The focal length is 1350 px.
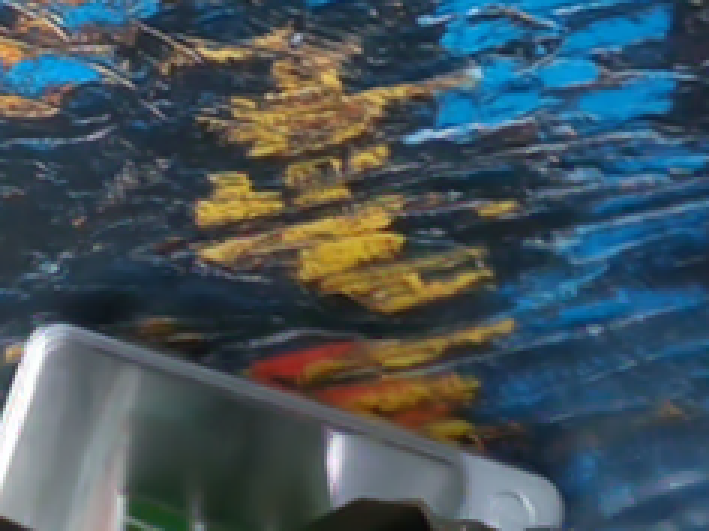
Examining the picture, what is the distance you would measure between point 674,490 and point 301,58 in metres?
0.13

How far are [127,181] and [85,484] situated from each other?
6.8cm

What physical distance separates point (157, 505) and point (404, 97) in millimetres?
108

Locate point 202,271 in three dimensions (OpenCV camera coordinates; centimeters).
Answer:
(-3.5, 0.2, 31.0)

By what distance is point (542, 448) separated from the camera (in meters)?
0.33

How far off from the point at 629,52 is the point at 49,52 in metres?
0.13

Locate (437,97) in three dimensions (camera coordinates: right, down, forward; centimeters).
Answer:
(1.9, -3.9, 31.3)

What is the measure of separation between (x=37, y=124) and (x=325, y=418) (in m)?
0.09

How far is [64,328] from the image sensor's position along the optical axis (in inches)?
11.75

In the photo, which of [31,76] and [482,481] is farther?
[482,481]

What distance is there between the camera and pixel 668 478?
33.5 cm

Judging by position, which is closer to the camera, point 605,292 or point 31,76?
point 31,76

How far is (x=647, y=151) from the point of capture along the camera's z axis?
323 millimetres

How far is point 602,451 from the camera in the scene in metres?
0.33

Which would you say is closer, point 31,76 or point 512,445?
point 31,76

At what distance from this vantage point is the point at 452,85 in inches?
12.32

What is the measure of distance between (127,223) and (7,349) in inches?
1.56

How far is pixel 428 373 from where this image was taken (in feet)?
1.06

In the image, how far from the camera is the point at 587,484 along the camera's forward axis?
0.33 metres

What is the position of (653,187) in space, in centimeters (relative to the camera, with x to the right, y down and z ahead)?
(6.9, -1.8, 32.4)

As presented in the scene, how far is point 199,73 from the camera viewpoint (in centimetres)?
30.3
